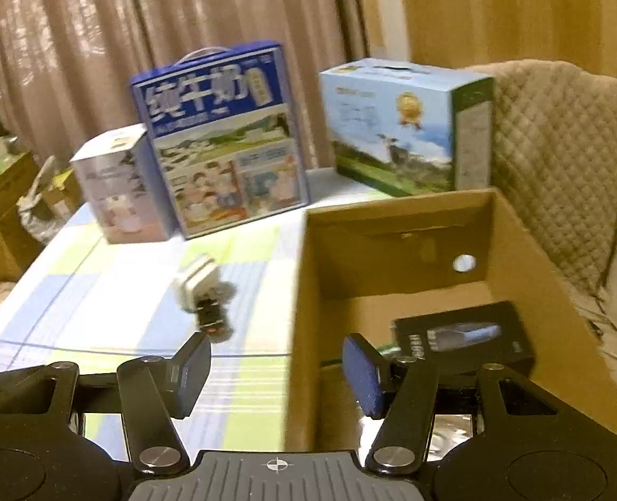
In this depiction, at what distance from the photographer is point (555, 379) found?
283 mm

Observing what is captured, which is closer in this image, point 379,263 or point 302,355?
point 302,355

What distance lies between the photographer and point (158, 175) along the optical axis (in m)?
0.642

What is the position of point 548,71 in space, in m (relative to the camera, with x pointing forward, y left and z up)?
(0.612, -0.470, 0.340)

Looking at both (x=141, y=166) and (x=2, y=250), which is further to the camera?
(x=2, y=250)

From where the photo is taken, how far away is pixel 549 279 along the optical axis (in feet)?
0.964

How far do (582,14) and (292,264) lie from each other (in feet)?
2.525

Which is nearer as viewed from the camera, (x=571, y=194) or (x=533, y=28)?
(x=533, y=28)

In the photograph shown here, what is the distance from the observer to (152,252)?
0.651m

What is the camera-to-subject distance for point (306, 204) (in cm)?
69.1

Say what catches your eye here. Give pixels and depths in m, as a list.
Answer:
- black case [463, 340]: 0.350 m
- box [411, 250]: 0.446 m

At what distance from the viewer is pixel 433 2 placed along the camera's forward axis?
23.42 inches

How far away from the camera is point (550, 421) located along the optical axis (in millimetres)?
62

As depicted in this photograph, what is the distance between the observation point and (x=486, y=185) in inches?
24.31

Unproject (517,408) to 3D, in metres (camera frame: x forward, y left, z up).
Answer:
(0.075, -0.047, -0.035)

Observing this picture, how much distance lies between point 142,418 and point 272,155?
1.929 ft

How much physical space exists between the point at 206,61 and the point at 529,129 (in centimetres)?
59.3

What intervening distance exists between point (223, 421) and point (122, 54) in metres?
1.617
